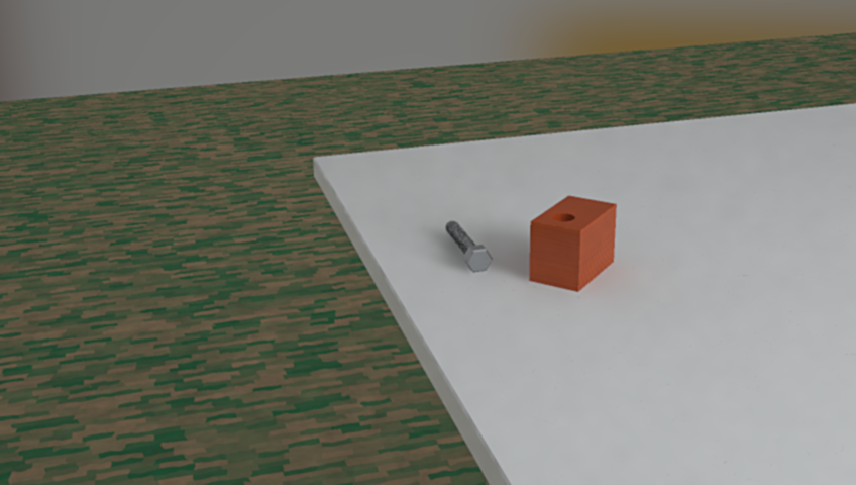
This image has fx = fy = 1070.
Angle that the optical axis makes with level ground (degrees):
22
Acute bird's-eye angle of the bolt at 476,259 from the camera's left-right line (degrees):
75
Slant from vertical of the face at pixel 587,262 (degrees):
0
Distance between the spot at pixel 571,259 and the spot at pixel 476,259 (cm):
10
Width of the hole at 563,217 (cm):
2
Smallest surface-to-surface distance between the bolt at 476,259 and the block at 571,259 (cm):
5
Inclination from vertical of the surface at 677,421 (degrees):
90
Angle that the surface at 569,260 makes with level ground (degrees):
90
